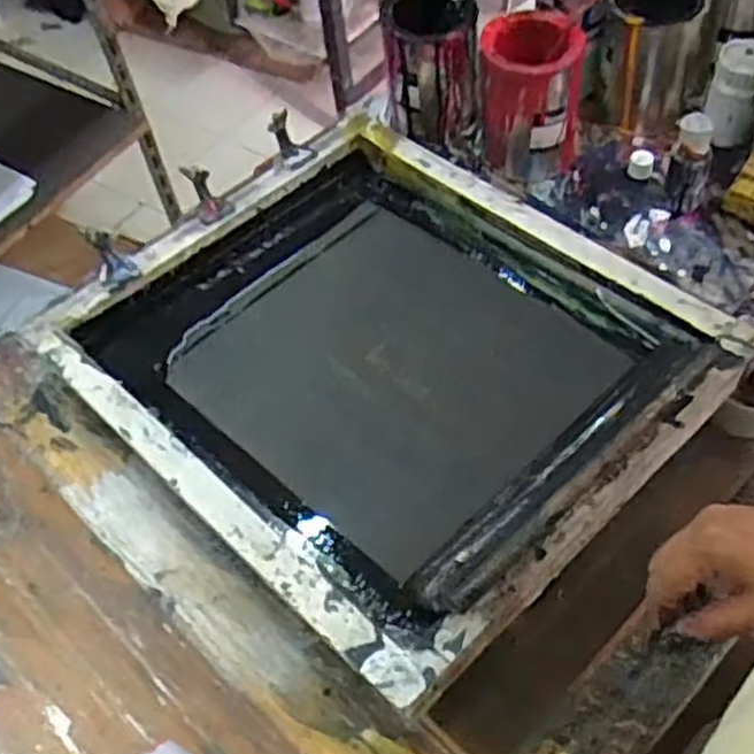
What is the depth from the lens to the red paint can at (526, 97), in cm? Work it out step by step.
Opposite edges: (539, 9), (519, 185)
Physical size across the view ≈ 19.7 cm
Size in the image = √((539 - 519)² + (185 - 9)²) = 177 px
Focal length ≈ 830 px
Depth = focal length × physical size / size in the image = 830 × 19.7 / 177 = 92.4 cm
